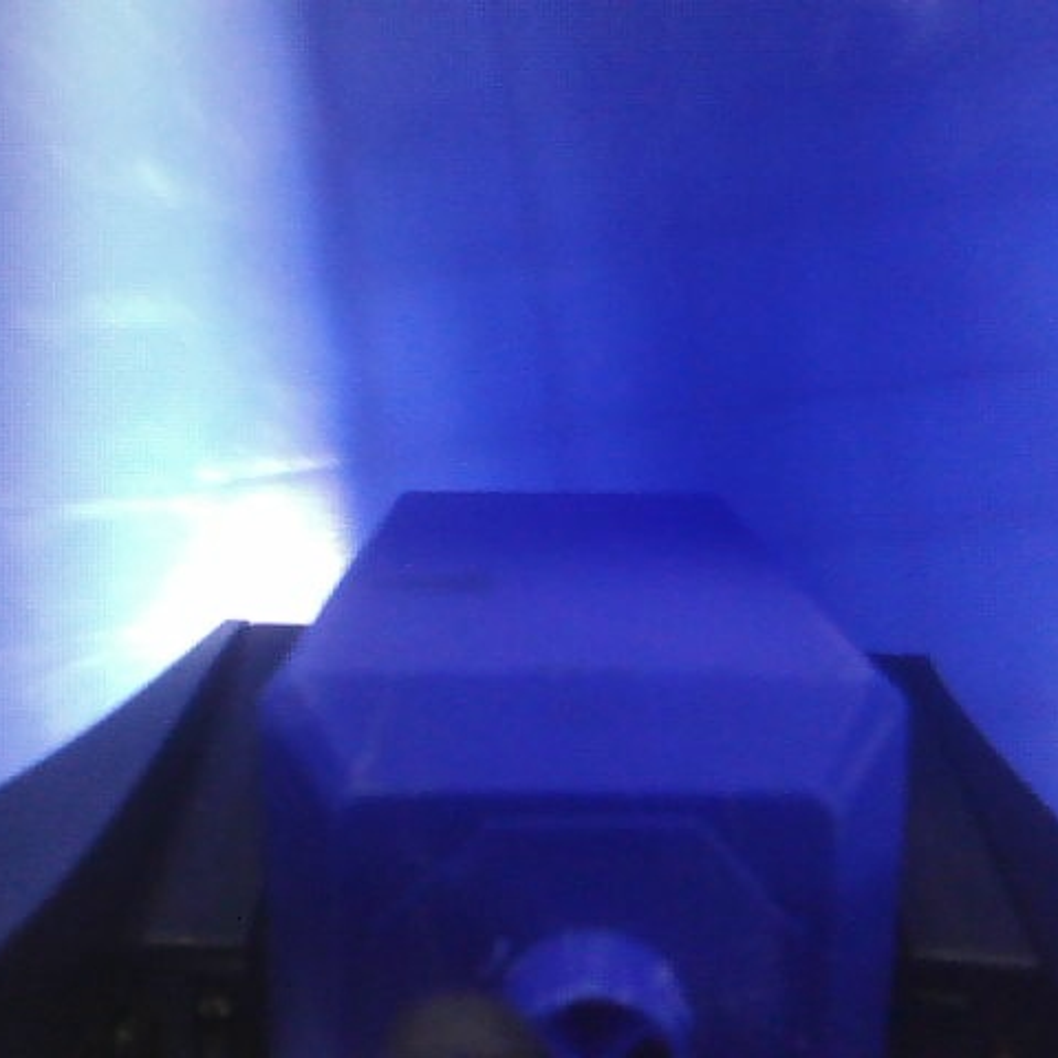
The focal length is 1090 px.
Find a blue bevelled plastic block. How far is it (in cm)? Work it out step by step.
Pixel: (585, 772)
Endpoints: (267, 775), (902, 775)
Size in pixels = 902 - 267 = 635 px
True size ≈ 4.3 cm
Depth = focal length · true size / size in pixels = 1090 · 4.3 / 635 = 7.4 cm
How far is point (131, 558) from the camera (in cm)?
19.7
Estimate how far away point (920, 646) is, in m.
0.193
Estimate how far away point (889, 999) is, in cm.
7.4
